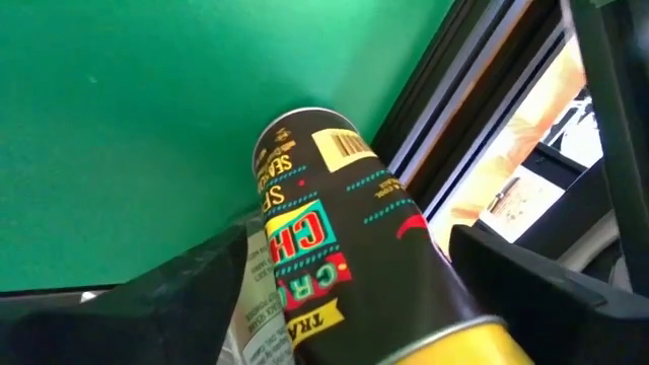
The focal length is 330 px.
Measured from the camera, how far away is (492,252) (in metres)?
0.086

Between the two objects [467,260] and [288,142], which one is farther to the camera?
[288,142]

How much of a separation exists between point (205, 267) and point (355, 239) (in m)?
0.036

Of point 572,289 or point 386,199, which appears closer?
point 572,289

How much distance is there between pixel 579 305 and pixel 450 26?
12.3cm

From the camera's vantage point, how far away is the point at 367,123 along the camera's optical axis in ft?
0.539

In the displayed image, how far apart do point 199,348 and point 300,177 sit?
2.12 inches

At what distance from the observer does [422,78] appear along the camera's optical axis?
154 millimetres

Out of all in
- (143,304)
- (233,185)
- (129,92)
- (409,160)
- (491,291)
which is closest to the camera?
(143,304)

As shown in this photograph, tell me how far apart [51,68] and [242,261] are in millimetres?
79

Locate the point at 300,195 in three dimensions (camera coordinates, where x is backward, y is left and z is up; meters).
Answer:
(-0.101, 0.007, -0.004)

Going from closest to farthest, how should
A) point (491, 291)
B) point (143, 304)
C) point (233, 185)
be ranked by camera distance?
point (143, 304) < point (491, 291) < point (233, 185)

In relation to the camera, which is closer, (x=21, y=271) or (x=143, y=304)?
(x=143, y=304)

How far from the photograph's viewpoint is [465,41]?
143mm

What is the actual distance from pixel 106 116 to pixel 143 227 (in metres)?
0.054

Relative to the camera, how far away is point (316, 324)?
75mm

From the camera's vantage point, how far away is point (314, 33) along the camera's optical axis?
12.5cm

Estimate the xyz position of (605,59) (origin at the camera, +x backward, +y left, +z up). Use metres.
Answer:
(-0.099, -0.086, 0.037)

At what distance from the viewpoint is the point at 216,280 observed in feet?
0.267

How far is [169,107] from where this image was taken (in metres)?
0.117

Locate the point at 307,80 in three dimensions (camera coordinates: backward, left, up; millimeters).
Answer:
(-135, 6, 41)

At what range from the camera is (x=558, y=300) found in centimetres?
6.6

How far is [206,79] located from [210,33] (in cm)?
1.5
